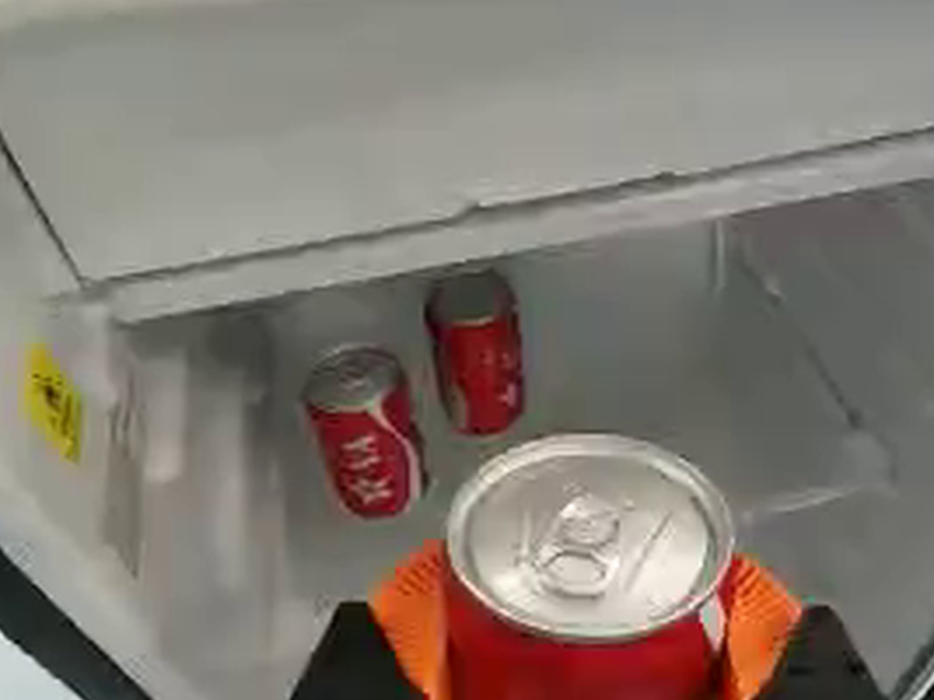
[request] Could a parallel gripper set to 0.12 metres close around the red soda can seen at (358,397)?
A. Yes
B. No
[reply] A.
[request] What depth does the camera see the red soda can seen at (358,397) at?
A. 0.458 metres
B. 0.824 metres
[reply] A.
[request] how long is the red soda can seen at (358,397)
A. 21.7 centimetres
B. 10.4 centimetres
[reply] B.
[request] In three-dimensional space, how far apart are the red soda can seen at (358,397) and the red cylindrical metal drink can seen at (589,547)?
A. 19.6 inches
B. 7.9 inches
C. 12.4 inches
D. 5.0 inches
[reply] C.
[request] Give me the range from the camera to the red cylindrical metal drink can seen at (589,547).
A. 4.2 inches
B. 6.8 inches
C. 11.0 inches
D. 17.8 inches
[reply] B.
